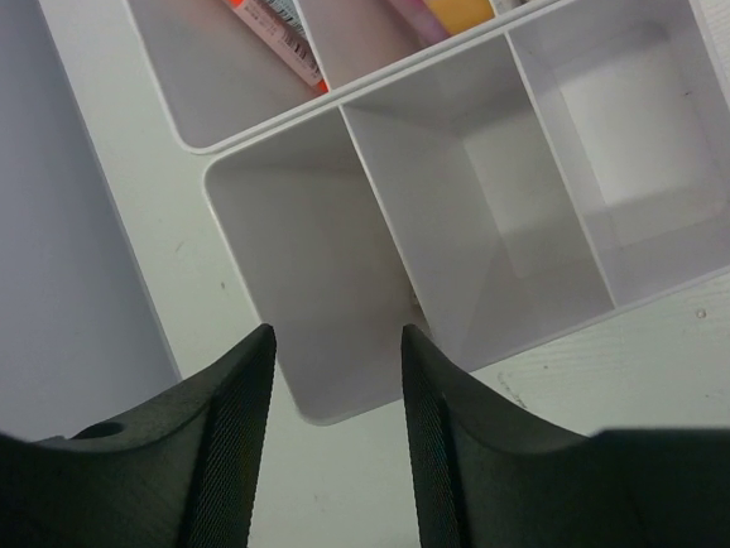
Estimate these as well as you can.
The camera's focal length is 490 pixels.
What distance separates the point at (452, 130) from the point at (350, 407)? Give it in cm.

14.1 centimeters

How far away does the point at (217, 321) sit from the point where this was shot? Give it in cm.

36.4 centimeters

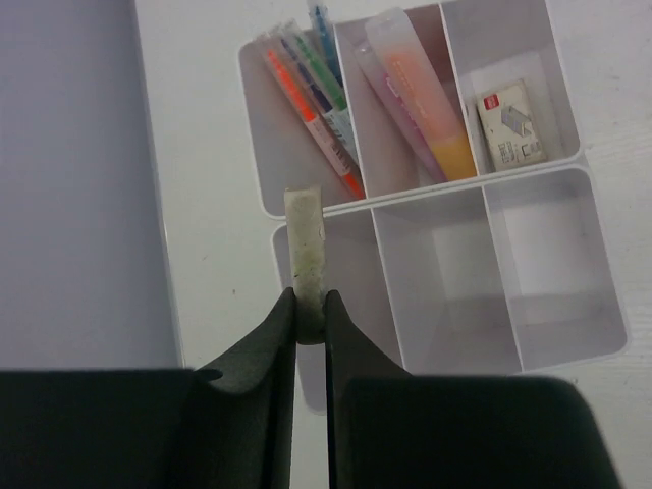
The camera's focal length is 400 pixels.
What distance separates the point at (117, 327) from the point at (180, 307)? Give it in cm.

6.6 centimeters

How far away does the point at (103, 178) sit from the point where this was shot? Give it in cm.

41.5 centimeters

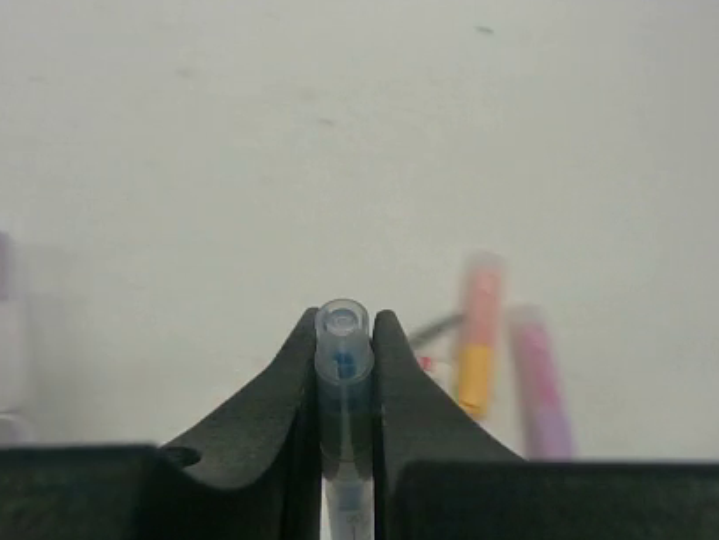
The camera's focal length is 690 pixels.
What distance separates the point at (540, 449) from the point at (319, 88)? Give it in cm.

30.6 centimeters

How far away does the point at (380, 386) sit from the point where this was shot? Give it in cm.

10.6 centimeters

